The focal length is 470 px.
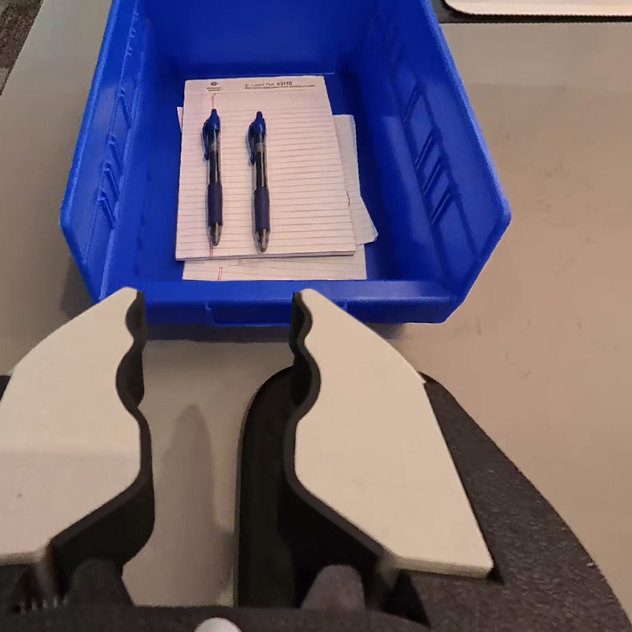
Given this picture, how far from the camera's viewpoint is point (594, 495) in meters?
0.285

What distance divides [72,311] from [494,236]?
25.4 centimetres

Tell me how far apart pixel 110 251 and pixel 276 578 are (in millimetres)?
196

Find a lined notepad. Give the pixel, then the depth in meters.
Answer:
[297,187], 0.367 meters

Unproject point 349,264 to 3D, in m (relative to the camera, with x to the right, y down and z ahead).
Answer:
(0.020, -0.037, 0.342)

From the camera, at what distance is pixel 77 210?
217 millimetres

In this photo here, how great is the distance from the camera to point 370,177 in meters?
0.388

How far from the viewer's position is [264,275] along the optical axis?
32.7cm

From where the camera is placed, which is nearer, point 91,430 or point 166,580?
point 91,430

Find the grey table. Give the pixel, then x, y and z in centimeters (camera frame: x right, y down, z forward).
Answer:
(598,247), at (19.2, -4.8, 37.9)

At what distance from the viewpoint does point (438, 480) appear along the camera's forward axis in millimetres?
79

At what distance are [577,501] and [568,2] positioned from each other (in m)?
0.508

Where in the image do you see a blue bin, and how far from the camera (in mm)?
[443,152], 294 mm

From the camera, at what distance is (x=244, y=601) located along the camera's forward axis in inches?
8.43

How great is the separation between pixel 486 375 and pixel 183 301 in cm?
19.0

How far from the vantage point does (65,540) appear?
57mm

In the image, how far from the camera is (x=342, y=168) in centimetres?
38.1

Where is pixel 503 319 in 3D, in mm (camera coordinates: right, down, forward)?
(117, 2, 336)
